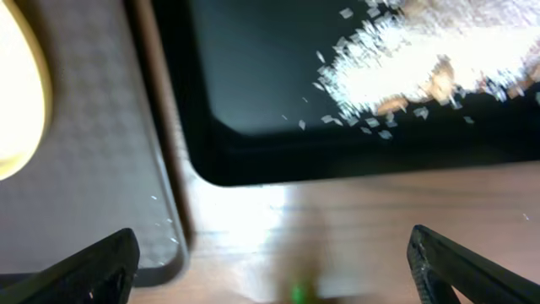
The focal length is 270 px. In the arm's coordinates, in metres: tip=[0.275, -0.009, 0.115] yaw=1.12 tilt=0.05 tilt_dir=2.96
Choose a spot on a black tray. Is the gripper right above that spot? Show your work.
Black tray: pixel (242, 45)
Spot straight below the gripper: (270, 135)
Error right in the image ≈ -0.019 m
Error up in the image ≈ 0.065 m
Image right, in the arm's axes = (cos(yaw), sin(yaw)) = (cos(1.12), sin(1.12)) = (0.436, 0.900)
Image up, in the arm's axes = (-sin(yaw), cos(yaw)) = (-0.900, 0.436)
Move = error right · image right + error up · image up = -0.019 · (0.436, 0.900) + 0.065 · (-0.900, 0.436) = (-0.067, 0.011) m
New position = tip + move = (0.275, -0.009) + (-0.067, 0.011) = (0.208, 0.002) m
Length of the move = √((-0.067)² + 0.011²) = 0.068 m
Lined up (within 0.02 m)? 0.068 ≥ 0.02, so no
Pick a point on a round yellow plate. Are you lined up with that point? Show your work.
Round yellow plate: pixel (25, 79)
Spot straight below the gripper: (270, 135)
Error right in the image ≈ -0.178 m
Error up in the image ≈ 0.042 m
Image right, in the arm's axes = (cos(yaw), sin(yaw)) = (cos(1.12), sin(1.12)) = (0.436, 0.900)
Image up, in the arm's axes = (-sin(yaw), cos(yaw)) = (-0.900, 0.436)
Move = error right · image right + error up · image up = -0.178 · (0.436, 0.900) + 0.042 · (-0.900, 0.436) = (-0.115, -0.142) m
New position = tip + move = (0.275, -0.009) + (-0.115, -0.142) = (0.160, -0.151) m
Length of the move = √((-0.115)² + (-0.142)²) = 0.183 m
Lined up (within 0.02 m)? 0.183 ≥ 0.02, so no
